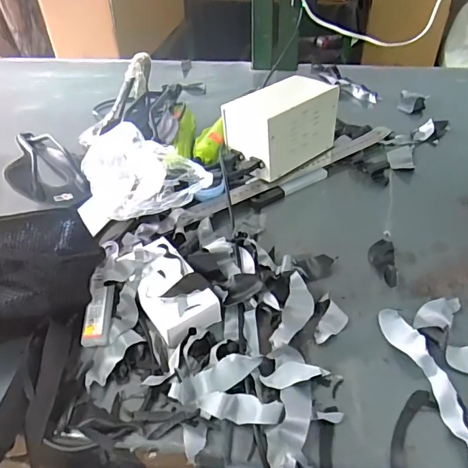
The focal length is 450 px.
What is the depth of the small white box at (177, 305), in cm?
47.9
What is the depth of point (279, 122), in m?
0.601
